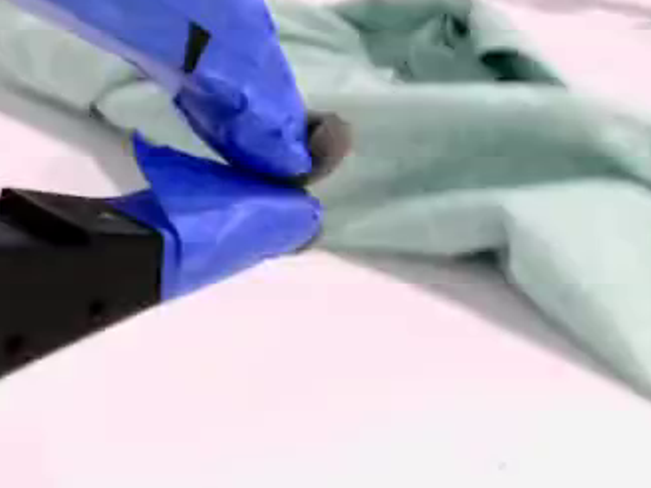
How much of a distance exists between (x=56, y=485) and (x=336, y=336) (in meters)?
0.072

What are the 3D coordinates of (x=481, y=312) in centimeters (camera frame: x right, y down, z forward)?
(4.1, 2.0, 22.4)

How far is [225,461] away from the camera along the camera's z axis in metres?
0.180

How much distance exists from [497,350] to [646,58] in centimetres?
25.2

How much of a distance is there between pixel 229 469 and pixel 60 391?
0.043 meters

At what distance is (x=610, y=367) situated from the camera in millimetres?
206

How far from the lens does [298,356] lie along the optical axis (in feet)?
0.684

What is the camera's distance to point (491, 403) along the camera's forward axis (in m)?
0.196

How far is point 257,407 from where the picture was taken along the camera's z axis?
0.194 meters

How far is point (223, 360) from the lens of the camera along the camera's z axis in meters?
0.206

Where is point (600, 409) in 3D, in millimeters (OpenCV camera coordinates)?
(64, 42, 195)

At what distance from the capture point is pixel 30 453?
0.180m

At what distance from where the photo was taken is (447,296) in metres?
0.229

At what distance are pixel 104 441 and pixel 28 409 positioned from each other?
0.062 feet

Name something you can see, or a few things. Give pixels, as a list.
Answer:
- shirt [618,201]
